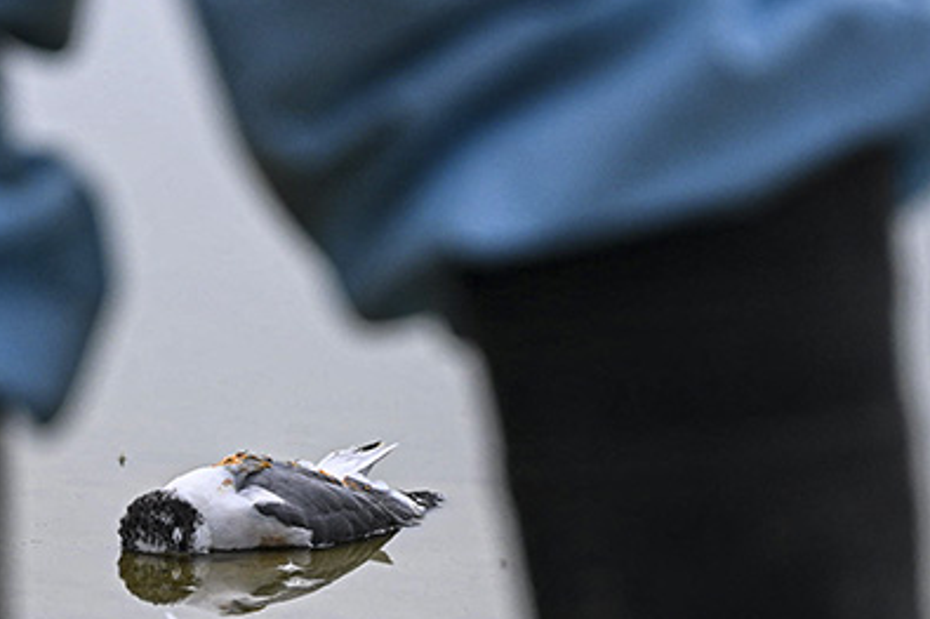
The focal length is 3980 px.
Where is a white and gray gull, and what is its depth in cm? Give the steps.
Position in the image: (271, 504)
Endpoints: (118, 528), (434, 493)
Size in the image = sqrt((434 - 118)^2 + (528 - 493)^2) = 318 px
Actual size: about 34.0 cm
Distance = focal length * actual size / size in the image = 3980 * 34.0 / 318 = 425.5 cm
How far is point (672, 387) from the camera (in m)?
2.16
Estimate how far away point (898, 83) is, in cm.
211.2
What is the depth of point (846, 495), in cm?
216.4
